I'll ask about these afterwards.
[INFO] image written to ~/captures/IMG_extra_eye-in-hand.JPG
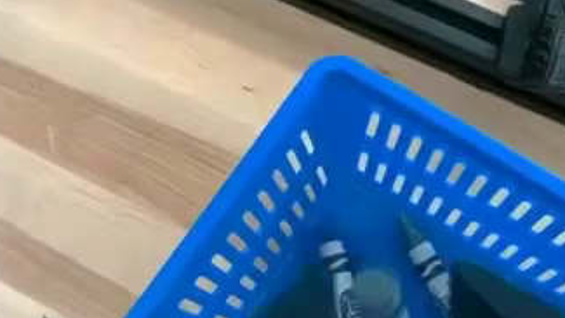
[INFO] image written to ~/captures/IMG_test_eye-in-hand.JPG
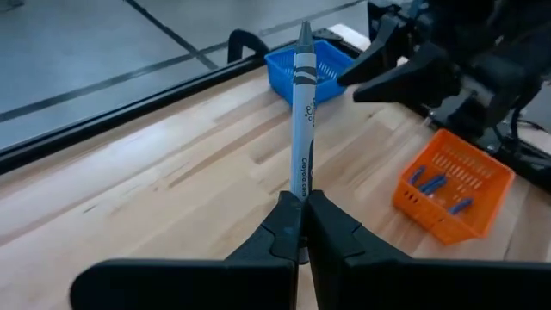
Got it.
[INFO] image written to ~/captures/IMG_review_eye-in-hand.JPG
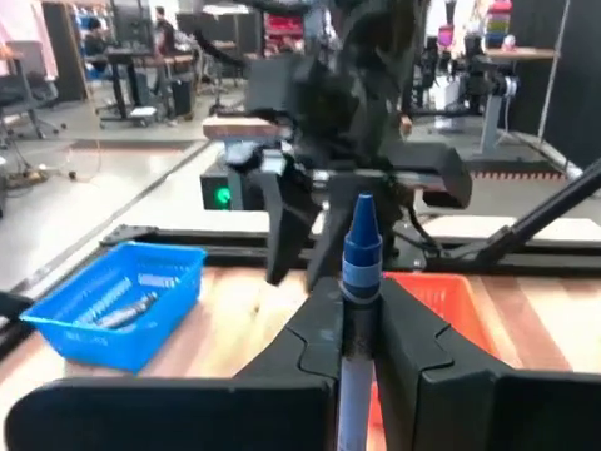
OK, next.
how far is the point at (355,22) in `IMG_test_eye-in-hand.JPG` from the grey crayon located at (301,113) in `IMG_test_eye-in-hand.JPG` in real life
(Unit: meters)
Roughly 3.242m.
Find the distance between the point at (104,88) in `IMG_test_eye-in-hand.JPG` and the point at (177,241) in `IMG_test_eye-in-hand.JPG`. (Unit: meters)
Roughly 1.812m.
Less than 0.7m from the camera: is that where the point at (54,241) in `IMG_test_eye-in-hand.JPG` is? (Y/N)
Y.
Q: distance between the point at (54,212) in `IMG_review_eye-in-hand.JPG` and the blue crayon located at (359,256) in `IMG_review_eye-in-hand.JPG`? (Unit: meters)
Roughly 3.420m.
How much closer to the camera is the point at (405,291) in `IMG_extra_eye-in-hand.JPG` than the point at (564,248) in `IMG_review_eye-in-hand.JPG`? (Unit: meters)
0.341m.
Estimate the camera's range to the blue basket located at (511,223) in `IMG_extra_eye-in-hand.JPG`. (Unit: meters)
Roughly 0.161m.
